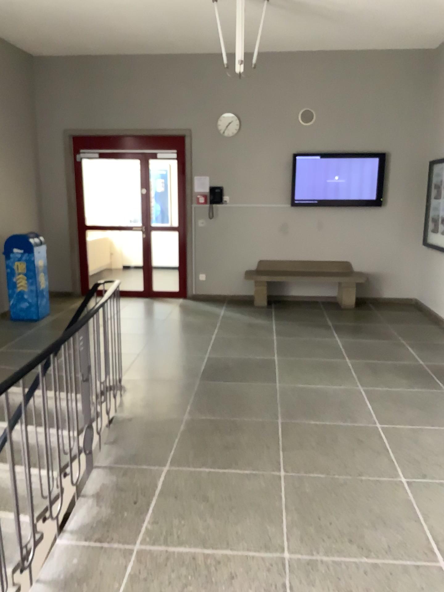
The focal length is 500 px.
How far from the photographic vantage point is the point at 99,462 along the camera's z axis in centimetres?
298

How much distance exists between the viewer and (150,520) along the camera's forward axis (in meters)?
2.47

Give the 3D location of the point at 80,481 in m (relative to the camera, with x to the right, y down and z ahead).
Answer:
(-0.77, 1.06, 2.74)

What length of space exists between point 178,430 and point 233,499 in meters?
0.86

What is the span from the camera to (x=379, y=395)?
396 cm

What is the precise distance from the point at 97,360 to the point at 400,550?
2112 mm

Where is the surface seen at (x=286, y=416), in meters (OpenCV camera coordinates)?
(0.48, 0.92, 3.61)

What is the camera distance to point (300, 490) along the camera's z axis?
8.91ft

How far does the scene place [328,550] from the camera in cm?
226

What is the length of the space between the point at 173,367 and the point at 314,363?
132 centimetres

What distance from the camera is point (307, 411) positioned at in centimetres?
368

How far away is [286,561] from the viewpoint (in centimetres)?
219

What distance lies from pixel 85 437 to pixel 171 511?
0.68 m

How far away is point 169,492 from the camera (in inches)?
106

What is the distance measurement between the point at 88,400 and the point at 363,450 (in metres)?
1.73

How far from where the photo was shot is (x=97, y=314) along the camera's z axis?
12.2 feet

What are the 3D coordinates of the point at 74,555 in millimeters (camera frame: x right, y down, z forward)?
(-658, 1188, 2219)
